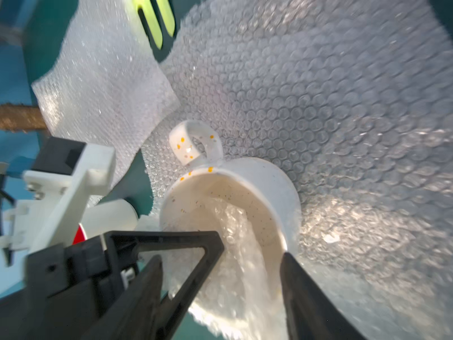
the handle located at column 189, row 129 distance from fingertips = 0.094 meters
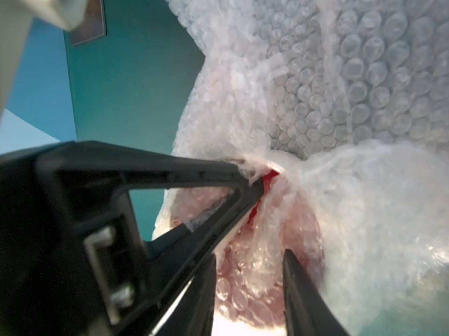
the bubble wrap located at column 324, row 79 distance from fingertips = 0.103 meters
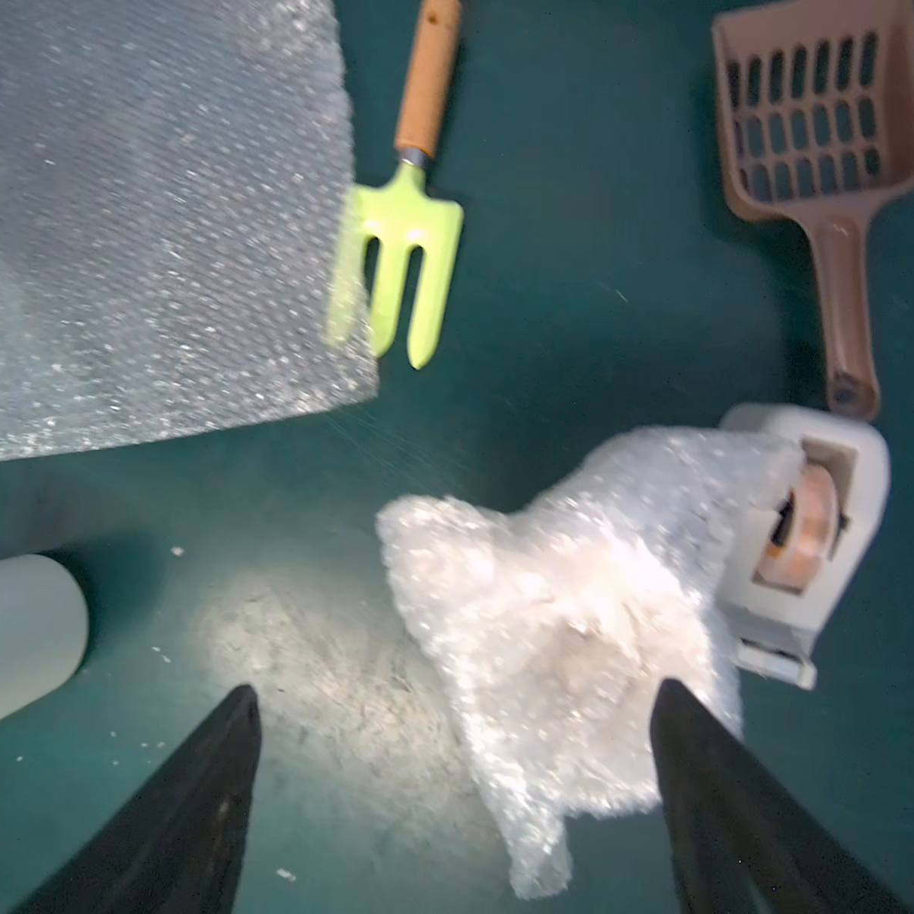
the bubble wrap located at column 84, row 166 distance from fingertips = 0.408 meters
